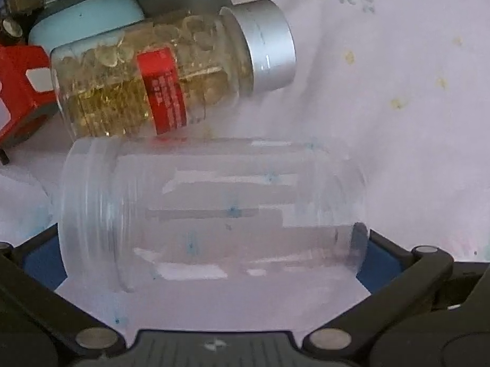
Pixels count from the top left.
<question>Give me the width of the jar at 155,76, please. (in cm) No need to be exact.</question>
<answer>About 4 cm.</answer>
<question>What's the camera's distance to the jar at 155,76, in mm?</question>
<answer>About 136 mm.</answer>
